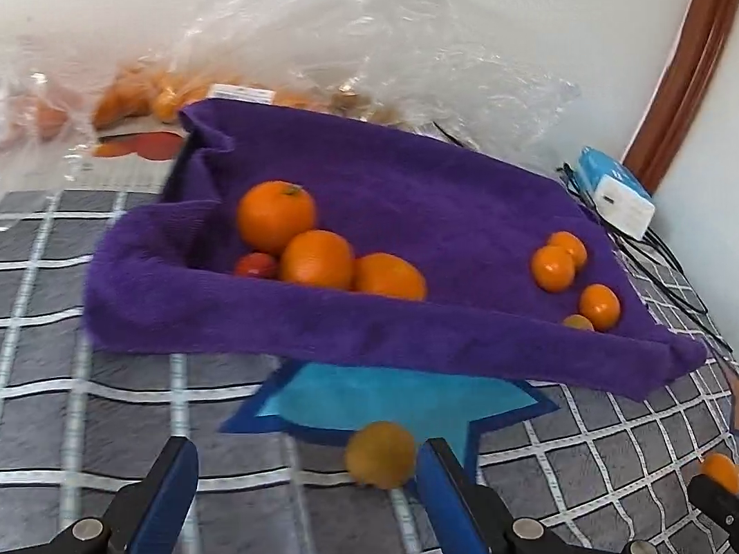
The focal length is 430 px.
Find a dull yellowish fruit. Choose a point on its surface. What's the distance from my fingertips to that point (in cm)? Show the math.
Where the fingertips would meet: pixel (307, 446), depth ≈ 13.1 cm
Dull yellowish fruit: pixel (379, 454), depth ≈ 15.0 cm
Forward = object depth − fingertip depth = 15.0 − 13.1 = 1.9 cm
Right of the fingertips ≈ 2.6 cm
Down from the fingertips ≈ 0.9 cm
Total distance = √(forward² + right² + down²) = √(1.9² + 2.6² + 0.9²) = 3.3 cm
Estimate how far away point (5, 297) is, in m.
0.17
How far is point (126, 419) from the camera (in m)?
0.15
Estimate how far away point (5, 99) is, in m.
0.21
